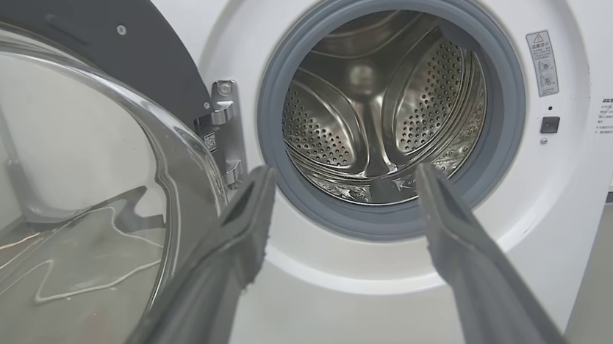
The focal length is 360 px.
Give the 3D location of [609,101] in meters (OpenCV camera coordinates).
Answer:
(0.372, -0.086, 0.392)

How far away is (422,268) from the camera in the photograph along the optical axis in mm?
524

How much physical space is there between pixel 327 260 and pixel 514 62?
1.181 ft

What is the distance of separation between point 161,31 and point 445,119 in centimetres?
59.1

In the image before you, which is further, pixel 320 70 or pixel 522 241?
pixel 320 70

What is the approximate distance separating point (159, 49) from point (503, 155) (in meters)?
0.416

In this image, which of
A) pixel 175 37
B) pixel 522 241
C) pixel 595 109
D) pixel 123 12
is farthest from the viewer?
pixel 522 241

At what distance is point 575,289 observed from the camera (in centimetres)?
51.4

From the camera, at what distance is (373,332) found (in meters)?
0.560

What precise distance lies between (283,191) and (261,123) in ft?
0.313

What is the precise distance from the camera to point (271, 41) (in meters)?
0.411

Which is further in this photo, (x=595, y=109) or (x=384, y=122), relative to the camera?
(x=384, y=122)

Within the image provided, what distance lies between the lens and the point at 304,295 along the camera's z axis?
1.749 feet

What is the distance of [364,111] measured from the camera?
818 mm

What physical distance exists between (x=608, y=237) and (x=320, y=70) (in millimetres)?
941

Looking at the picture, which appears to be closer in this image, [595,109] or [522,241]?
[595,109]

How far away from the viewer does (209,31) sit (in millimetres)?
394

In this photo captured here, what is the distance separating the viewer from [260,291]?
1.743ft

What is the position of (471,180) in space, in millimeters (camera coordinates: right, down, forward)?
(229, 12, 481)

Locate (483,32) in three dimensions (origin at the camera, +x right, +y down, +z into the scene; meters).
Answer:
(0.202, -0.161, 0.385)

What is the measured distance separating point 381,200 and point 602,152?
301 millimetres

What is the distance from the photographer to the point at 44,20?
240 mm

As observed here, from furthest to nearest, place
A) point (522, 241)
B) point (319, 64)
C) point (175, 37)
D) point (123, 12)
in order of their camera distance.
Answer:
point (319, 64) → point (522, 241) → point (175, 37) → point (123, 12)
